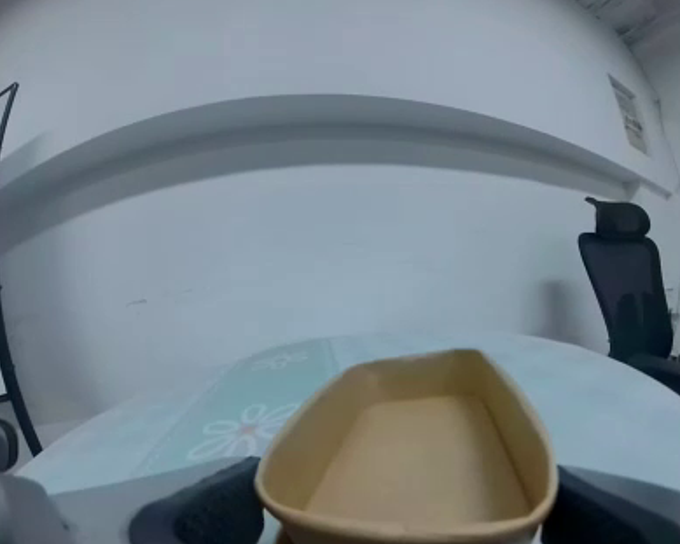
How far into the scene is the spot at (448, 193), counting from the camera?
approx. 97.8 centimetres
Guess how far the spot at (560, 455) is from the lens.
approx. 13.2 centimetres
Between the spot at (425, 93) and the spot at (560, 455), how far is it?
approx. 103.9 centimetres
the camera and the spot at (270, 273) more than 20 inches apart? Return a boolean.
true
